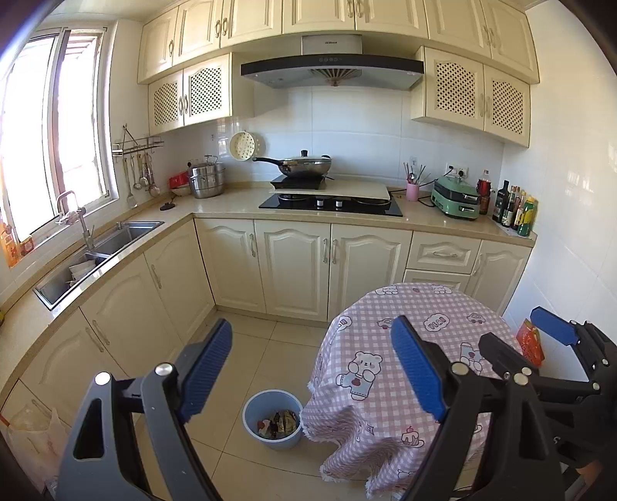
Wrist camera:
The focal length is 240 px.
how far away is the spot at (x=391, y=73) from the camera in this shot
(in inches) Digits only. 33.9
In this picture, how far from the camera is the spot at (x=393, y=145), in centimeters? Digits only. 138.3
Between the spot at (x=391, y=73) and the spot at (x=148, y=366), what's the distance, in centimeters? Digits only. 191.8
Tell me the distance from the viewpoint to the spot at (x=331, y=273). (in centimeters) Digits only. 128.4
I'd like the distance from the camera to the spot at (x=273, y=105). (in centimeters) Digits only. 139.3
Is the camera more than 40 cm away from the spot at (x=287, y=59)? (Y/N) Y.
